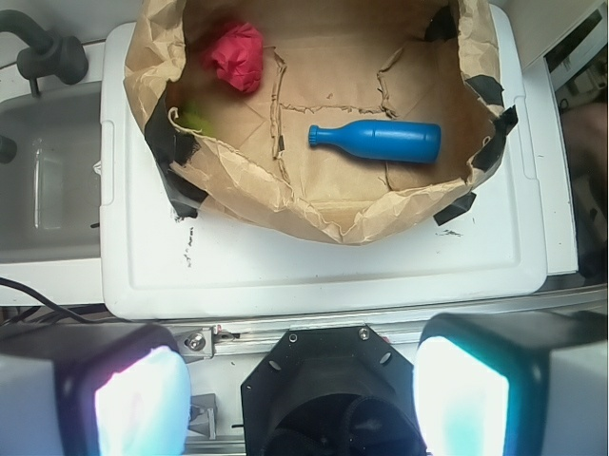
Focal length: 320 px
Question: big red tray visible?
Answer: nope

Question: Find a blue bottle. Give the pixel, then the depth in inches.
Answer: [379, 140], 10.4 inches

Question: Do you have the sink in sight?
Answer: yep

